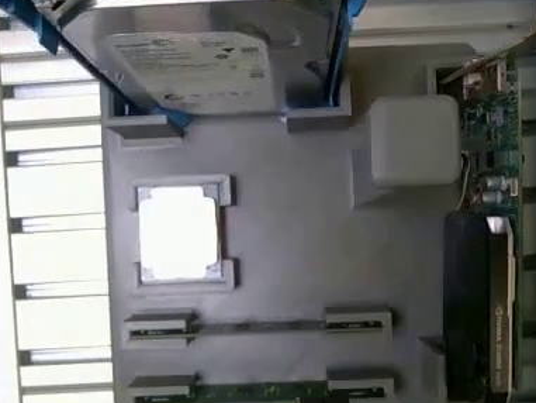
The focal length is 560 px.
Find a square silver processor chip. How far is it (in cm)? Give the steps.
Location: (179, 236)
Endpoints: (177, 188), (180, 281)
Size in pixels = √((180 - 177)² + (281 - 188)²) = 93 px
Actual size ≈ 5.1 cm
Depth = focal length · actual size / size in pixels = 560 · 5.1 / 93 = 30.7 cm
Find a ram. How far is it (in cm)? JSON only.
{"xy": [255, 392], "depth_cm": 31.6}
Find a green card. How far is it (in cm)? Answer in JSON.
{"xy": [486, 255], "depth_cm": 24.4}
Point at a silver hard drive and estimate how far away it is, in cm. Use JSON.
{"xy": [199, 42], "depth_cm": 20.6}
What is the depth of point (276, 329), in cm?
31.7
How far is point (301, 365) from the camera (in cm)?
31.8
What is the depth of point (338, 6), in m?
0.184
